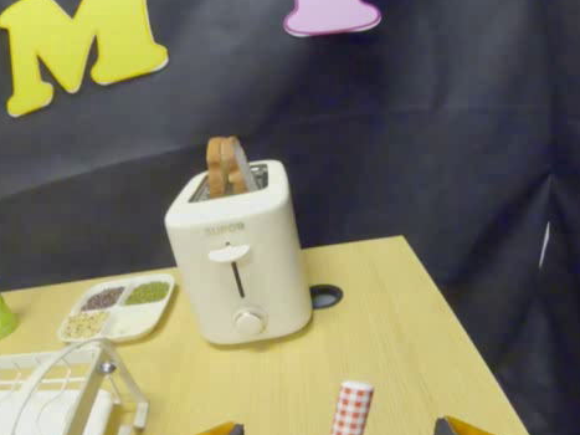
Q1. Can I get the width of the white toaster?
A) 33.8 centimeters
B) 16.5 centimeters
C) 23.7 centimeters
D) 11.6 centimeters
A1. D

